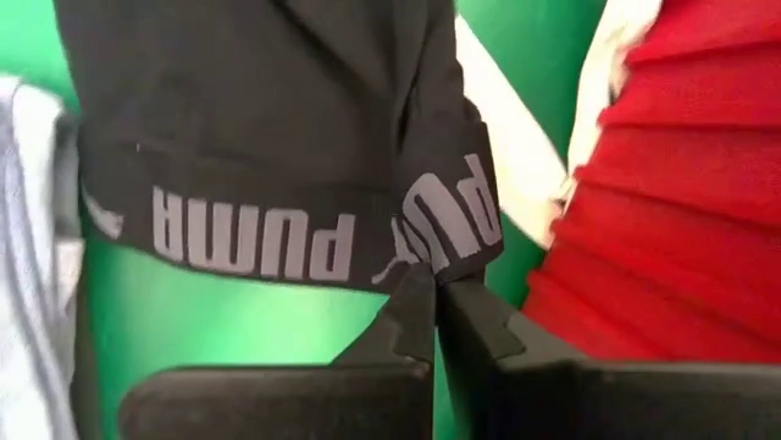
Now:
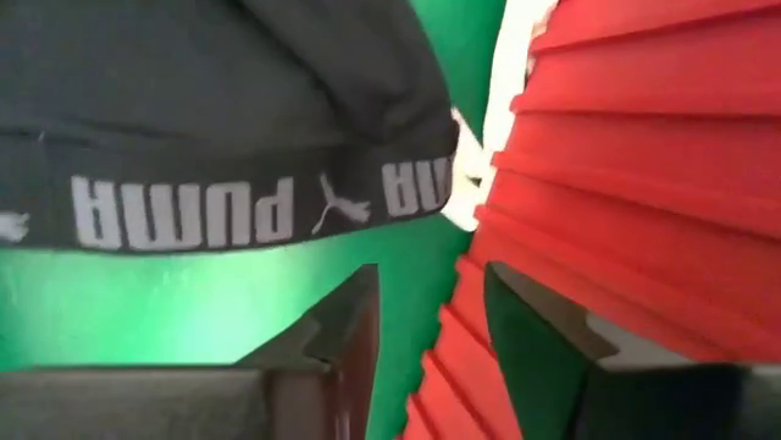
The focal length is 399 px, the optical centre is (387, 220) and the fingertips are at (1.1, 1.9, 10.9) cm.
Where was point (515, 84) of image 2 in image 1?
[604, 97]
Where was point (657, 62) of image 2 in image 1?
[772, 77]
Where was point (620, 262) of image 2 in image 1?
[726, 282]
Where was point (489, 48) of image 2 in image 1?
[577, 58]
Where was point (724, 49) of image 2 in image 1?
out of view
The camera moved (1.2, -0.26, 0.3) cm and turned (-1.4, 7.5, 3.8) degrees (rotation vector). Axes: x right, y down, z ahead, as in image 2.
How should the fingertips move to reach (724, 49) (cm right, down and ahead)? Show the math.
In image 1: out of view, so can't triangulate
Depth by eye ≈ 11.5 cm
Right of the camera = (x - centre x) · depth / focal length = (724 - 387) · 11.5 / 399 = 9.7 cm
Down from the camera = (y - centre y) · depth / focal length = (49 - 220) · 11.5 / 399 = -4.9 cm
Offset = (right, down, depth) - fingertips = (9.7, -4.9, 11.5) - (1.1, 1.9, 10.9) = (8.6, -6.8, 0.6) cm
Would the fingertips close on that exact spot? no
